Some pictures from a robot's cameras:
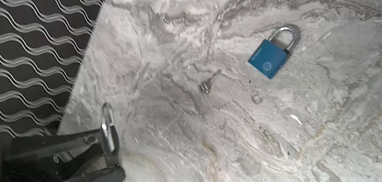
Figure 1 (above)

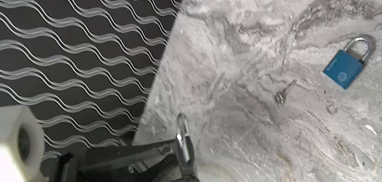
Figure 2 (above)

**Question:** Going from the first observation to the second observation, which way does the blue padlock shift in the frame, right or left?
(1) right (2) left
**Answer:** (1)

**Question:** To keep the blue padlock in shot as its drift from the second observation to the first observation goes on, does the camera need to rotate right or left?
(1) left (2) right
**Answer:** (1)

